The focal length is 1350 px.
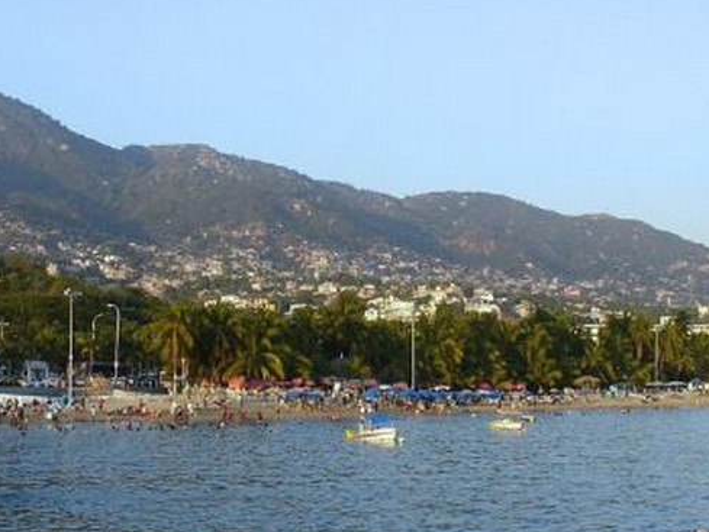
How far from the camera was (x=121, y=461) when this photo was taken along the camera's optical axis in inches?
2170

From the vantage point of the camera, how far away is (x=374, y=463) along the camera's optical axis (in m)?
58.4

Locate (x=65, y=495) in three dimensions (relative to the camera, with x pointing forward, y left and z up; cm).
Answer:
(4111, 893, -710)

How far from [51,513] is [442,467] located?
78.6 feet

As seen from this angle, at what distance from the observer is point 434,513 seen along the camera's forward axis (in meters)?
37.8

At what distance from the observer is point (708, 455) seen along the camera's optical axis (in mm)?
65166

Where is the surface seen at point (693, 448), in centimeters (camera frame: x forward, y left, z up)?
(7123, -1750, -951)

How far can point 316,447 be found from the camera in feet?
228

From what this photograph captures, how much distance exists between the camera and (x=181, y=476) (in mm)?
48970

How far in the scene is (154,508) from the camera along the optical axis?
37674 millimetres

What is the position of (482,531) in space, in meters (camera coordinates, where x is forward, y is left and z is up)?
(33.70, -3.16, -6.61)

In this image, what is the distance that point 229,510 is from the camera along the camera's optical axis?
122 ft

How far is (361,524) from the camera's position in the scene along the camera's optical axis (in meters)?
35.0
